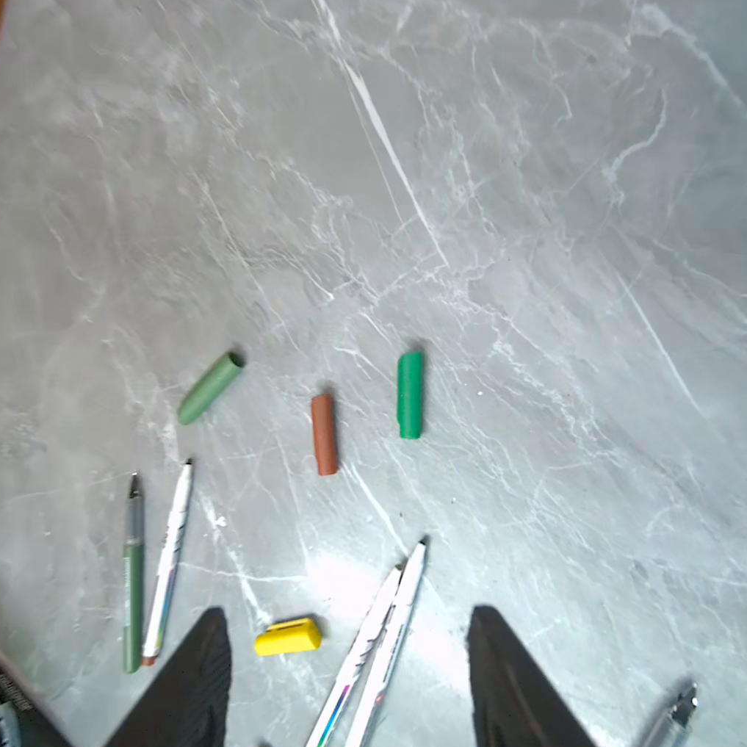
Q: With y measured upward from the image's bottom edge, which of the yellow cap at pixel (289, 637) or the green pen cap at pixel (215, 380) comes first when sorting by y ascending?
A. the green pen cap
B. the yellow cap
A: B.
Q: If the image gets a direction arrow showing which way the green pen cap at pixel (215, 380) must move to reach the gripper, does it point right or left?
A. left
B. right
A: B.
